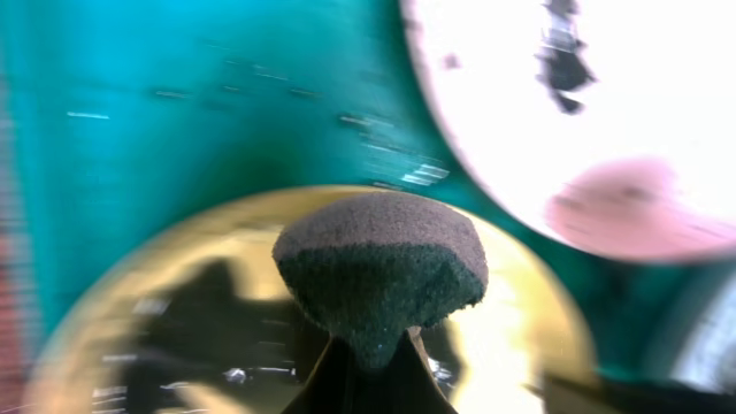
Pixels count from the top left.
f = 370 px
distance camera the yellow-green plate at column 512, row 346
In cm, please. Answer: ~14.9 centimetres
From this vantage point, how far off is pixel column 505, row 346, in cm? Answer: ~14.9 centimetres
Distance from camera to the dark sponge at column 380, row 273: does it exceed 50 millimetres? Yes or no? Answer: yes
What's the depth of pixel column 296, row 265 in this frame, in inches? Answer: ~3.4 inches
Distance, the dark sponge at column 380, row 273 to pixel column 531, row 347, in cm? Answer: ~10.3 centimetres
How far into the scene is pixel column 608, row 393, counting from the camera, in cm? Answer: ~12.5 centimetres
